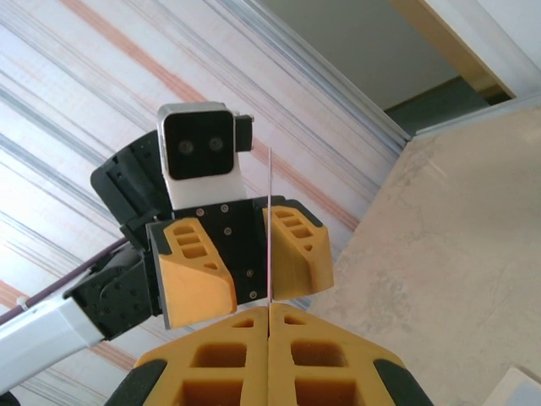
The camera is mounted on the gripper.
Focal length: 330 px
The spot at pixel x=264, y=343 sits 7.0 cm from the camera.
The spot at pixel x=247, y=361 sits 6.4 cm from the camera.
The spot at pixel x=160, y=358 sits 6.5 cm from the camera.
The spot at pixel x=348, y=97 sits 81.2 cm from the camera.
